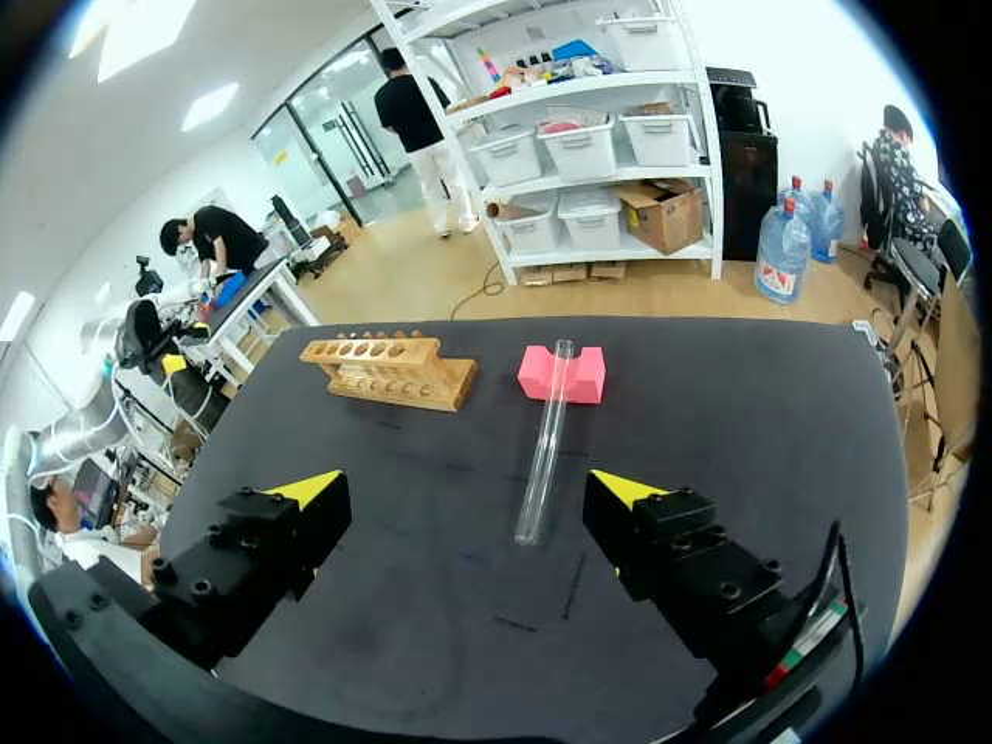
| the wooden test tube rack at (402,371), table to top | 8.6cm |
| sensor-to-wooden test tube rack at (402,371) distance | 38.9cm |
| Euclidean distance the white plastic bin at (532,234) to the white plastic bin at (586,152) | 57.5cm |
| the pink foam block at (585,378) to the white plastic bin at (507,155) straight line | 131.4cm |
